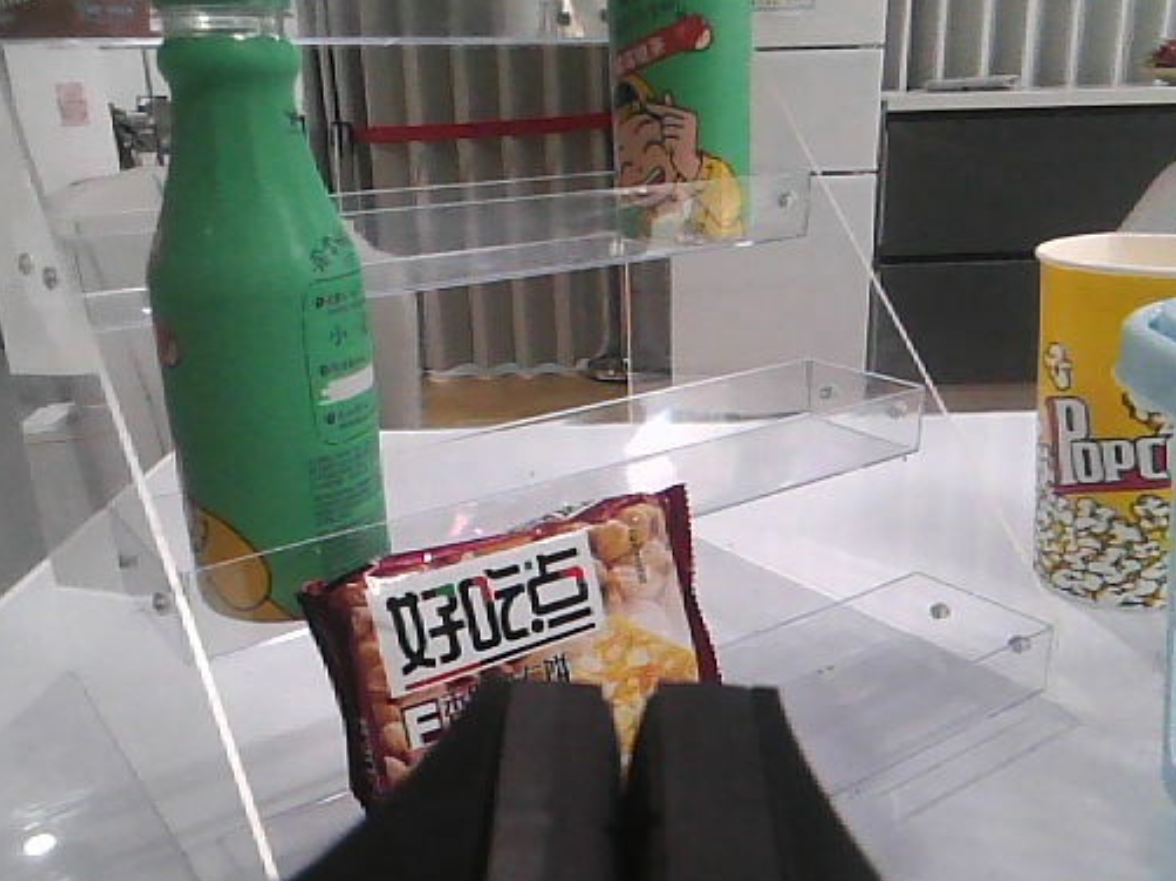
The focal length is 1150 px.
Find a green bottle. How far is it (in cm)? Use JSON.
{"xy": [265, 347], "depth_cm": 35.1}
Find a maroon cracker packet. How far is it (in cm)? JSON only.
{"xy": [525, 652], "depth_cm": 37.2}
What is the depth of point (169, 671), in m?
0.567
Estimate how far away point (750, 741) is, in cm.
10.1
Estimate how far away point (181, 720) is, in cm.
52.1
